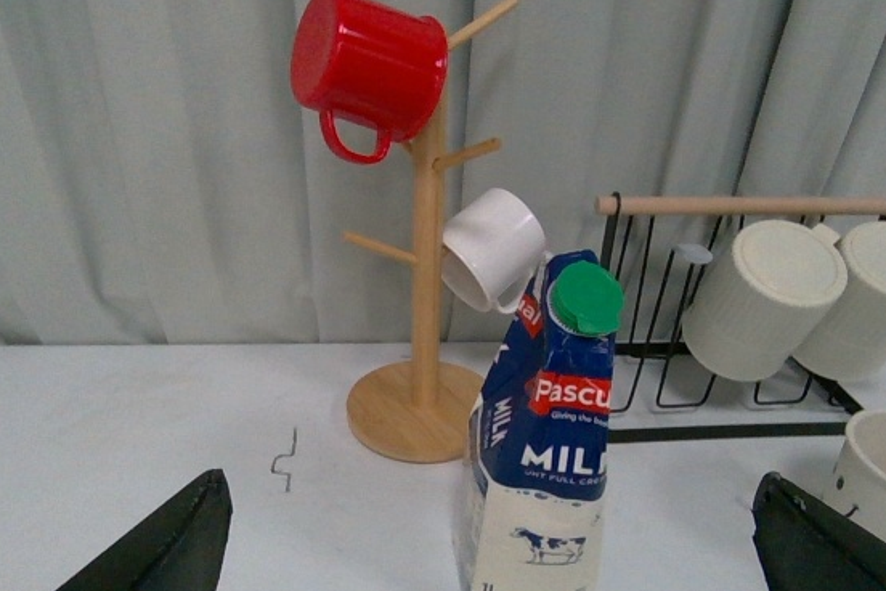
If the cup and the wooden mug tree swapped places, would the cup end up farther from the camera than it is now?
yes
Sliding a ruler held flat across the picture from its top edge downward, which of the wooden mug tree or the cup does the ruler reach first?
the cup
Reading the picture upward from its lower edge, which comes last, the wooden mug tree or the cup?
the cup
